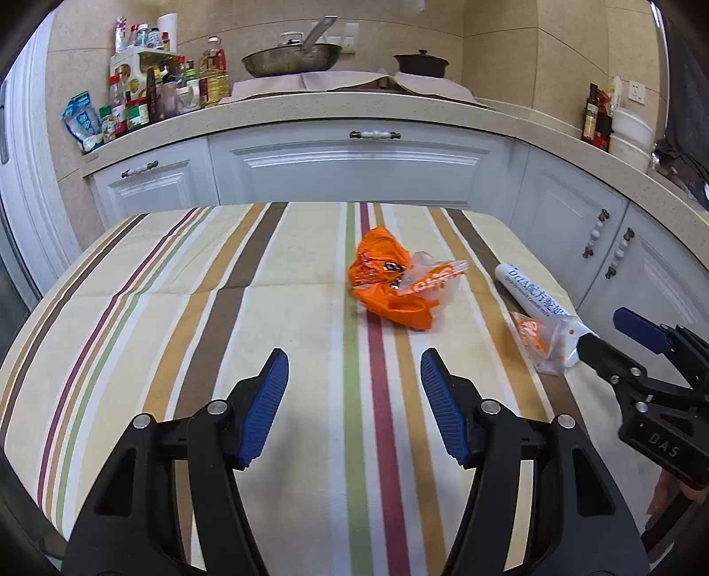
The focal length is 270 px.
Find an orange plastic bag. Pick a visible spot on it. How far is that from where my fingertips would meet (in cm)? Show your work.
Where the fingertips would meet: at (355, 357), depth ≈ 13.1 cm
Orange plastic bag: at (404, 289), depth ≈ 19.5 cm
Forward = object depth - fingertip depth = 19.5 - 13.1 = 6.4 cm
Right of the fingertips ≈ 3.5 cm
Down from the fingertips ≈ -3.3 cm
Straight-line distance = sqrt(forward^2 + right^2 + down^2) = sqrt(6.4^2 + 3.5^2 + (-3.3)^2) = 8.0 cm
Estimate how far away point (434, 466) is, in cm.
13.7
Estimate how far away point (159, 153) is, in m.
0.474
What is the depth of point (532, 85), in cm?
54.8
